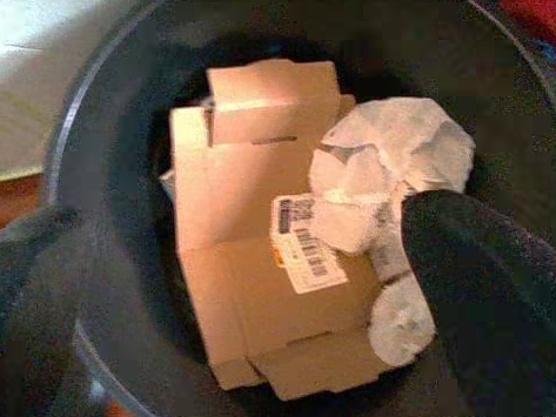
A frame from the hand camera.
Which is the more faraway one, the point at (x=307, y=138) or the point at (x=91, y=130)?
the point at (x=307, y=138)
Is the point at (x=210, y=244) or is the point at (x=24, y=320) the farther one from the camera?
the point at (x=210, y=244)
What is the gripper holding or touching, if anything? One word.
Unclear
Can you tell me which is farther away, the flattened cardboard box at (x=238, y=244) or the point at (x=453, y=206)?
the flattened cardboard box at (x=238, y=244)
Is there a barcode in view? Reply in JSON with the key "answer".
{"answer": "yes"}
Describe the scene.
A round, dark bin is seen from above with an opened brown cardboard box inside it. Crumpled white paper lies on the right side of the box, near a white barcode label. Dark gripper fingers show at the left and right edges of the view.
